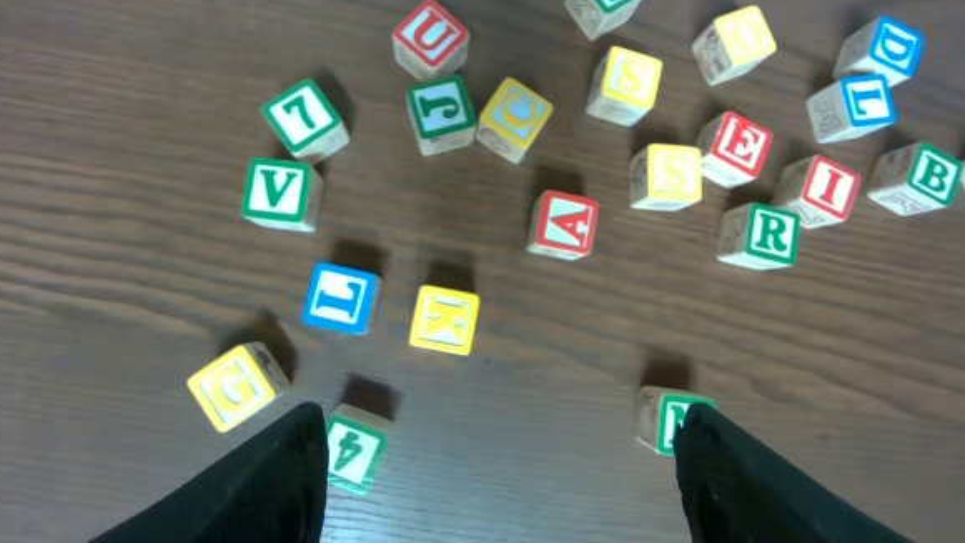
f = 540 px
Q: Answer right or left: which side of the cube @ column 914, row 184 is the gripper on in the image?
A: left
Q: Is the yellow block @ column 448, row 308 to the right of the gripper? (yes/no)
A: no
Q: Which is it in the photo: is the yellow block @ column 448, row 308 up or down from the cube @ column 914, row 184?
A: down
